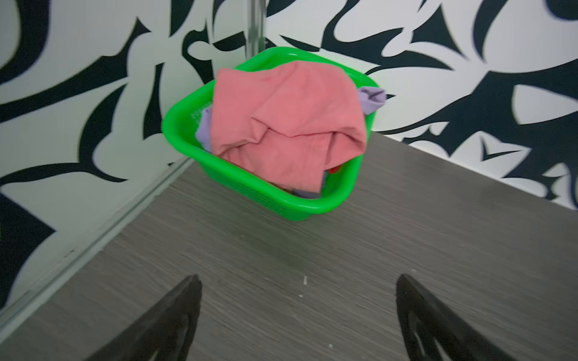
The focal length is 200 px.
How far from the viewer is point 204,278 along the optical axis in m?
0.246

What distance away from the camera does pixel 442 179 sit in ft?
1.415

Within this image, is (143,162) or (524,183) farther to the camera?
(524,183)

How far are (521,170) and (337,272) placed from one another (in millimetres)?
523

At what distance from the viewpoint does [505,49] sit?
36.6 cm

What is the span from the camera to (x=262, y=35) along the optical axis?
50.3 centimetres

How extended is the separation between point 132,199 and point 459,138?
2.265 ft

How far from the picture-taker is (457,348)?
0.061 metres

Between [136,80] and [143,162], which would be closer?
[136,80]

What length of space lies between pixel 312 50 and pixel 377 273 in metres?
0.465

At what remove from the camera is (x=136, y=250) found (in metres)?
0.255

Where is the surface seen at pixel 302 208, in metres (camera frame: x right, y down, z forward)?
(0.008, 0.035, 0.219)

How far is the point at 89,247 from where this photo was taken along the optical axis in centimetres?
27.0

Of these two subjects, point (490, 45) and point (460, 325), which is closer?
point (460, 325)

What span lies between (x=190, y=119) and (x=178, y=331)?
27.5cm

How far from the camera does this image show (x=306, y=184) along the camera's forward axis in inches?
9.56

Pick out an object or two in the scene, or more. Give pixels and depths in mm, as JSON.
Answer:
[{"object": "lavender t-shirt", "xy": [372, 98], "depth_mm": 367}, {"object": "salmon pink t-shirt", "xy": [287, 125], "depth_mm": 263}, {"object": "green basket", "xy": [175, 125], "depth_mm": 268}]

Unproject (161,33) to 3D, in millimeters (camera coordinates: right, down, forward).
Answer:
(-199, -195, 300)
